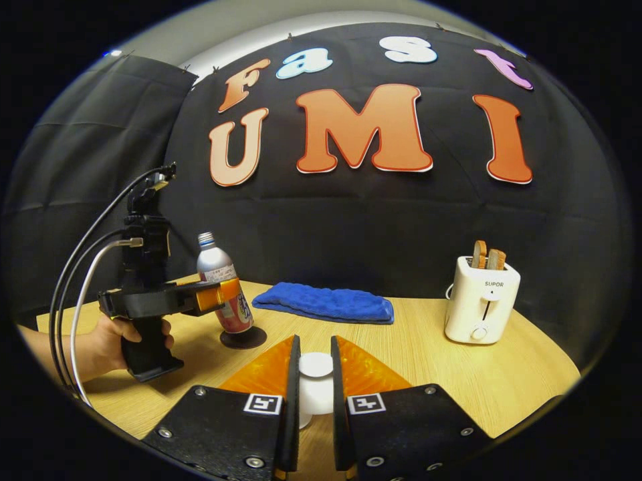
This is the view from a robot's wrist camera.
Give the range difference of pixel (x=315, y=275) relative to pixel (x=345, y=126).
A. 8.6 inches
B. 4.5 inches
Answer: B
Along the camera's optical axis, how much farther is pixel (x=190, y=264) than pixel (x=416, y=334)?
A. 86.1 inches
B. 30.9 inches
C. 51.6 inches
D. 18.5 inches
Answer: D
Depth reading at pixel (x=379, y=327)?
A. 34.7 inches
B. 24.2 inches
C. 16.9 inches
Answer: C
